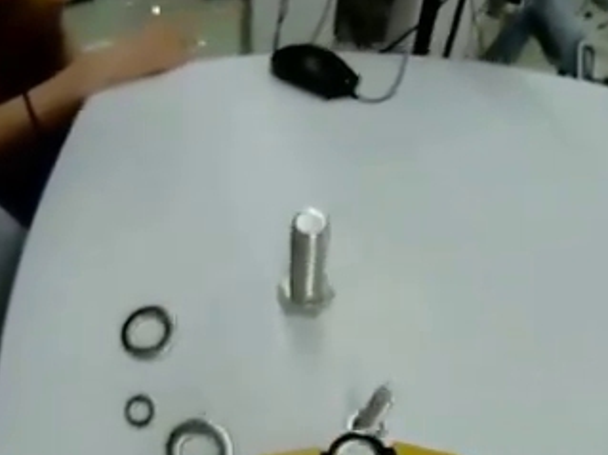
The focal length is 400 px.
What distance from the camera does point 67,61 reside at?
0.628m

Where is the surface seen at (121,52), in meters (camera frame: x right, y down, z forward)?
(-0.232, -0.224, 0.438)

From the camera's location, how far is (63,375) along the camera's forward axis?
203mm

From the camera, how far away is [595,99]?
0.513 meters

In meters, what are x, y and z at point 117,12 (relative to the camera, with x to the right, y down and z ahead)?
(-1.857, -2.138, 3.256)

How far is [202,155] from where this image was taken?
13.50 inches

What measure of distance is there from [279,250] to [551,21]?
2.157 metres

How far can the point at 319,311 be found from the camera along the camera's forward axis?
0.239 meters

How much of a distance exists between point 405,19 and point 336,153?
6.851ft

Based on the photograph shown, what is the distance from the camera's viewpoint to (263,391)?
0.205 m

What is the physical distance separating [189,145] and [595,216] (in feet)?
1.268

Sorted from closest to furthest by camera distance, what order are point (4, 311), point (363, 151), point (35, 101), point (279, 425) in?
point (279, 425) < point (4, 311) < point (363, 151) < point (35, 101)

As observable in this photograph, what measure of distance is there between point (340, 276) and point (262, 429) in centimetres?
11.0

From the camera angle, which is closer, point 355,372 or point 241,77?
point 355,372

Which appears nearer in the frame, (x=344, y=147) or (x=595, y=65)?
(x=344, y=147)

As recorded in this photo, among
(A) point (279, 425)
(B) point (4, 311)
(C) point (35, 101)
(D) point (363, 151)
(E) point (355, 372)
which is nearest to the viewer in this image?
(A) point (279, 425)

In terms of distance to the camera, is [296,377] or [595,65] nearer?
[296,377]

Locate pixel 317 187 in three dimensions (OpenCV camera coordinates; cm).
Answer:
(1.0, -3.1, 31.6)

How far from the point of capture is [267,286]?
25.2cm

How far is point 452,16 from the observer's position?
1790mm

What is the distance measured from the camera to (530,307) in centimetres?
24.4

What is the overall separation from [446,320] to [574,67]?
2.063m

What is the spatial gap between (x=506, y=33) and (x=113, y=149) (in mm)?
2166
